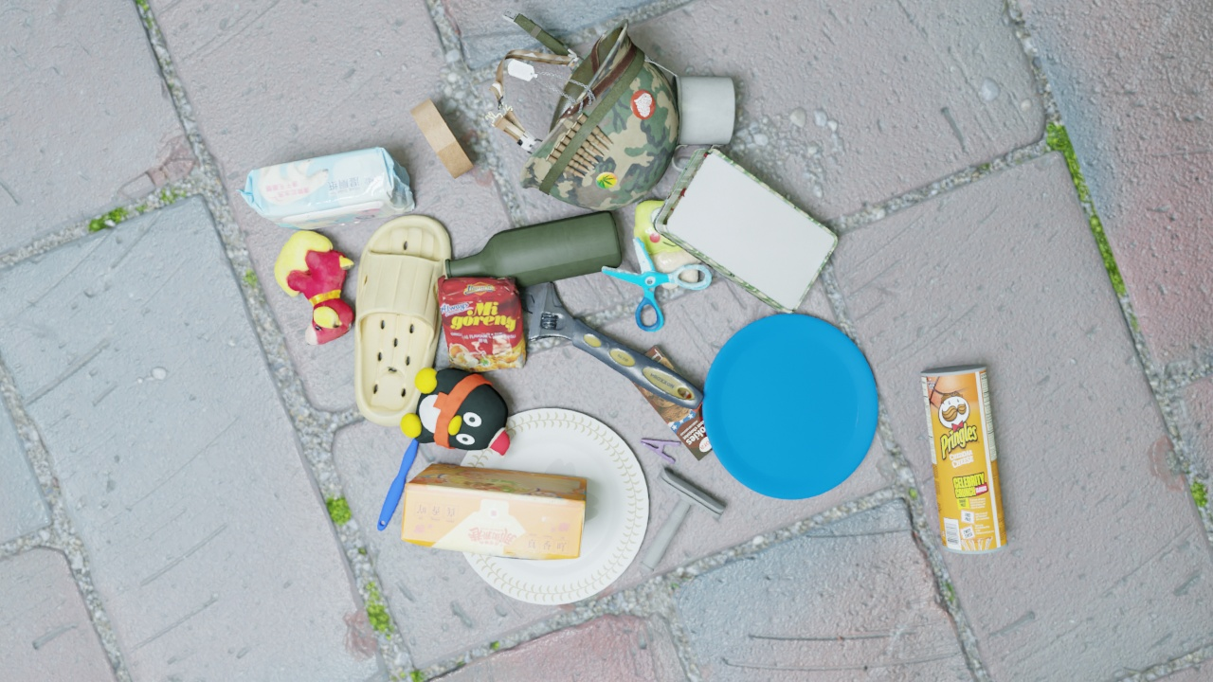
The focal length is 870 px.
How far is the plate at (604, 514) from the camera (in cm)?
107.5
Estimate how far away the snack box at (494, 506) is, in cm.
99.2
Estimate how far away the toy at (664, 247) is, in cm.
105.6
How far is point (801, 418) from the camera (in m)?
1.048
